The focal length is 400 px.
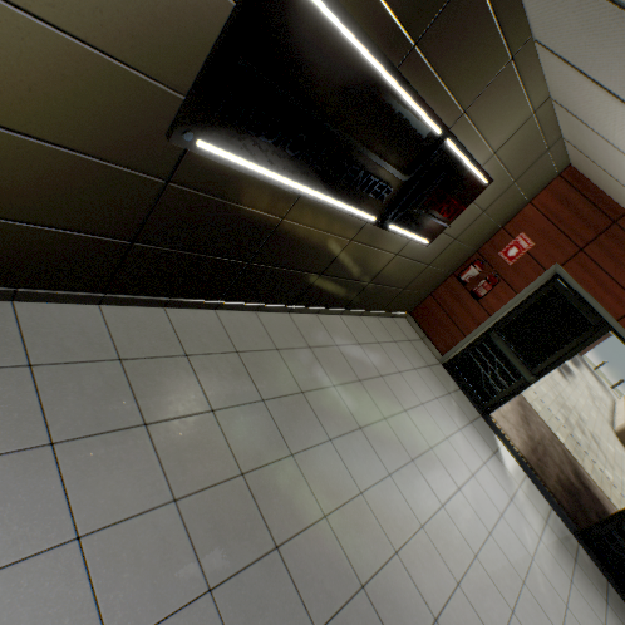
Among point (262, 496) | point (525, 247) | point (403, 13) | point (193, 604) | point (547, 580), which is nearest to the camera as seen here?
point (193, 604)

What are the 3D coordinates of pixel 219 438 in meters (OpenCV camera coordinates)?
(-0.64, 0.87, 2.82)

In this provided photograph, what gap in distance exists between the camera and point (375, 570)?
2858mm

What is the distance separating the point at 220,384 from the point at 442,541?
7.92ft

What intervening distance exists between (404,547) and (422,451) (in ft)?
4.20

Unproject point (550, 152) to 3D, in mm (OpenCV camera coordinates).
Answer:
(2951, -1977, 4777)

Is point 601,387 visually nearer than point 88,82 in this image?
No

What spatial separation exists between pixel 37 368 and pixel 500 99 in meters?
4.05

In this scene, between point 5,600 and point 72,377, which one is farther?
point 72,377

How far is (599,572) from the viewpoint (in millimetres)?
4951

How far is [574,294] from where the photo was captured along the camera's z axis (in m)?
5.48

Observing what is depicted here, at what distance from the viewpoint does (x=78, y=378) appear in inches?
98.9

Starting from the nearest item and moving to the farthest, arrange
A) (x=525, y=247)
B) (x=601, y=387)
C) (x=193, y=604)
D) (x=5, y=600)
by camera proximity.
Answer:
(x=5, y=600) → (x=193, y=604) → (x=525, y=247) → (x=601, y=387)

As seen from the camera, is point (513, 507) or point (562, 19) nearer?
point (562, 19)

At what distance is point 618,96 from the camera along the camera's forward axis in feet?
8.80

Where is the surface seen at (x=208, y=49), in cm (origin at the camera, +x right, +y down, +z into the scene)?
(-50, -129, 201)

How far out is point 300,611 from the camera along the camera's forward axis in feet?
7.67

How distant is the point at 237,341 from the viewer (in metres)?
3.66

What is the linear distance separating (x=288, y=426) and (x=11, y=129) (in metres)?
2.52

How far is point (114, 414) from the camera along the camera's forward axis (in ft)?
8.17

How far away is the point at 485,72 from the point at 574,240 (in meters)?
3.29

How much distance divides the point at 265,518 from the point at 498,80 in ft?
12.5

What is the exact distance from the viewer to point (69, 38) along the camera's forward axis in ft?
5.67
